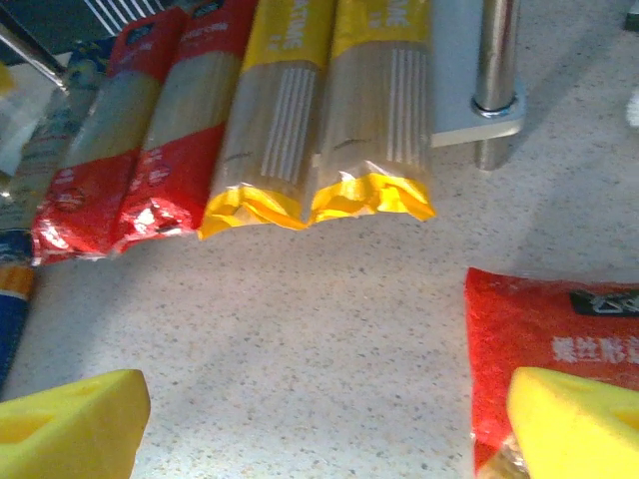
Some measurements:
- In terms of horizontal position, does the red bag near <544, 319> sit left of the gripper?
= no
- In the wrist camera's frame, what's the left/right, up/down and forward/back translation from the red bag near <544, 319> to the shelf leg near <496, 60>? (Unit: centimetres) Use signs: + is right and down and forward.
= [-2.1, -15.5, 1.3]
